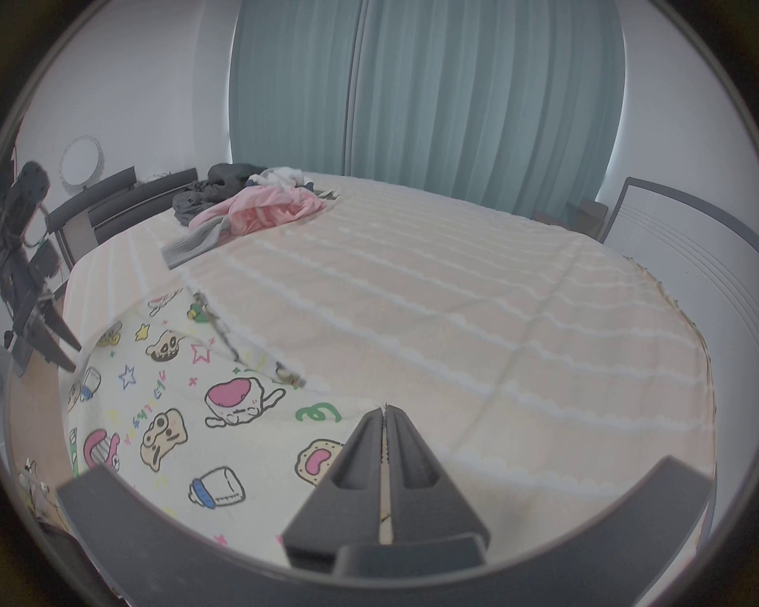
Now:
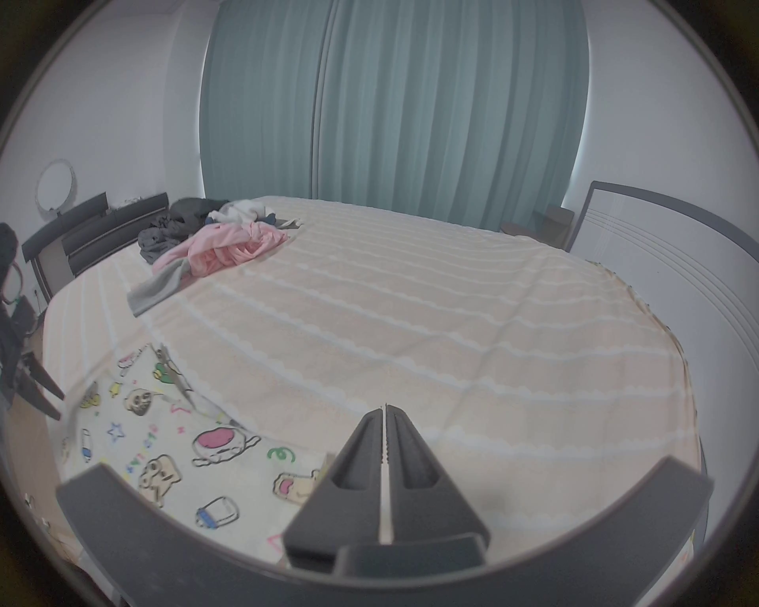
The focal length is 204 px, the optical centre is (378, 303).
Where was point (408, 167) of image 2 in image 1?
[443, 150]
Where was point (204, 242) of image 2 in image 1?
[247, 200]
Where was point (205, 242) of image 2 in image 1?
[247, 200]
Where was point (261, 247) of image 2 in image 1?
[302, 210]
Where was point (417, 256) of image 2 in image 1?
[456, 231]
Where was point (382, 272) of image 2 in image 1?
[424, 242]
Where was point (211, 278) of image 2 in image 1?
[251, 236]
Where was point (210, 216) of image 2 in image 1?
[251, 179]
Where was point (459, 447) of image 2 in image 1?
[514, 402]
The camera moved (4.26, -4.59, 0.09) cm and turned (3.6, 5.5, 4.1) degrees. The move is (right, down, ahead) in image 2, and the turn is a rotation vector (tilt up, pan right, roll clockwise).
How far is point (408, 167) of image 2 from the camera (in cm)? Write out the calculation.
Same point in image 1: (443, 150)
Lens distortion: too large to triangulate
Depth ≈ 118.3 cm
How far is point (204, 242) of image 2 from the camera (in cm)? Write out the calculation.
Same point in image 1: (247, 200)
Lens distortion: too large to triangulate
Depth ≈ 35.1 cm
